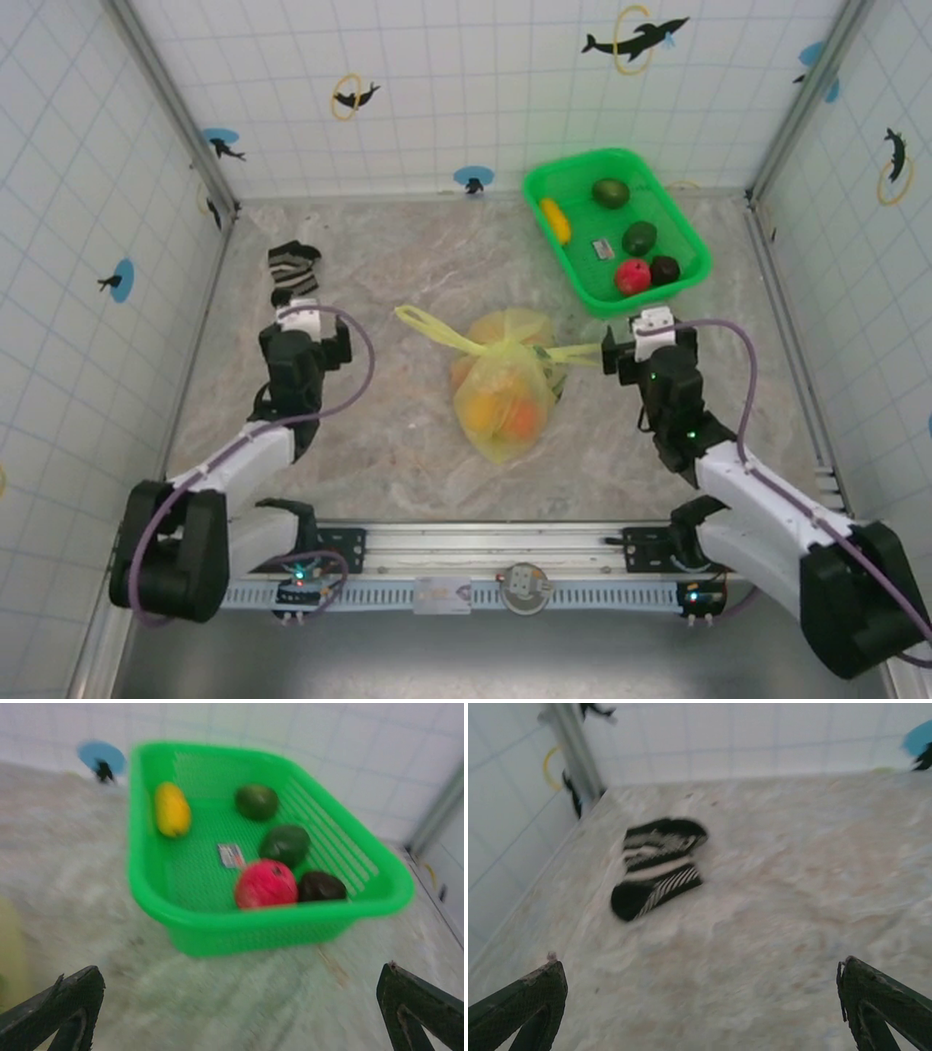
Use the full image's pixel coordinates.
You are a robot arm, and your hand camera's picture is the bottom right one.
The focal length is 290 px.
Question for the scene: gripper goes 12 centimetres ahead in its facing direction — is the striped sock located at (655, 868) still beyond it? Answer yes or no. yes
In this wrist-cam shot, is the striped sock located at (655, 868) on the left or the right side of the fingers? left
